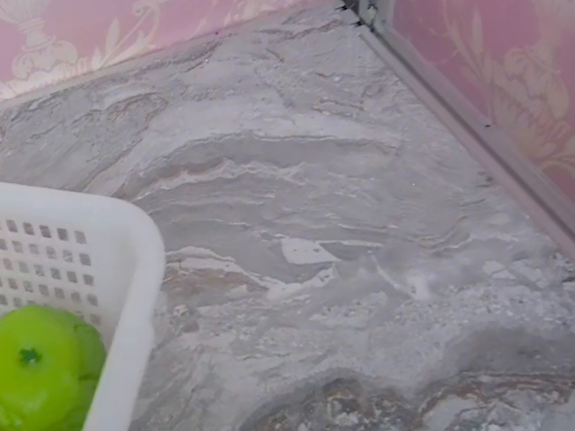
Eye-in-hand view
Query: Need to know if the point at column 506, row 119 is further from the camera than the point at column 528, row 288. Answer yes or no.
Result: yes
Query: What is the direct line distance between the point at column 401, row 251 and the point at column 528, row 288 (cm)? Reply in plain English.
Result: Roughly 7.0 cm in a straight line.
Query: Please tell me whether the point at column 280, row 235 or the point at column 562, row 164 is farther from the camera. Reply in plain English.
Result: I think the point at column 562, row 164.
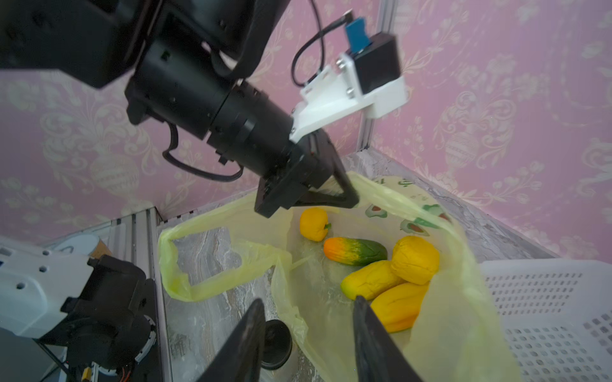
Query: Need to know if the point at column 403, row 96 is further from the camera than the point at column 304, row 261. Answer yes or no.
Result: no
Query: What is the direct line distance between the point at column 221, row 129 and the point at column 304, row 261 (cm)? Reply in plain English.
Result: Roughly 34.2 cm in a straight line.
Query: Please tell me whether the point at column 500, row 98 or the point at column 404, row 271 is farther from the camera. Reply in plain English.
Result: I think the point at column 500, row 98.
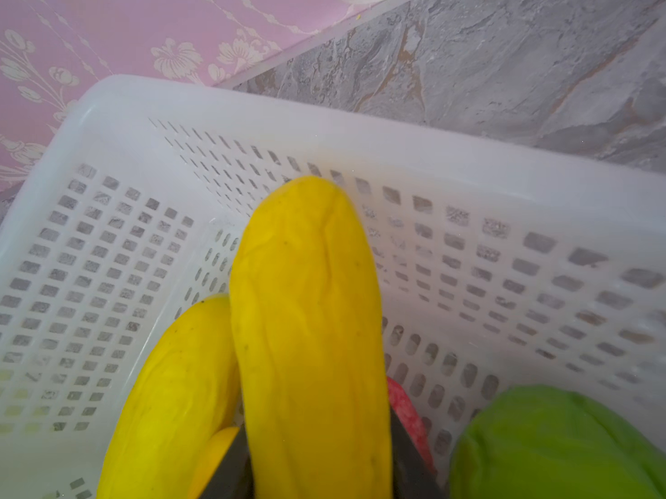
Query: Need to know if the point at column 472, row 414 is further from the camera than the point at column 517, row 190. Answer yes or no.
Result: yes
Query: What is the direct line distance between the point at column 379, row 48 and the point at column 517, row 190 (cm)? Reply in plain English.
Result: Roughly 21.3 cm in a straight line.
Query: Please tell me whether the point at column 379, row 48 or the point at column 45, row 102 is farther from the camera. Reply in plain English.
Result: I think the point at column 45, row 102.
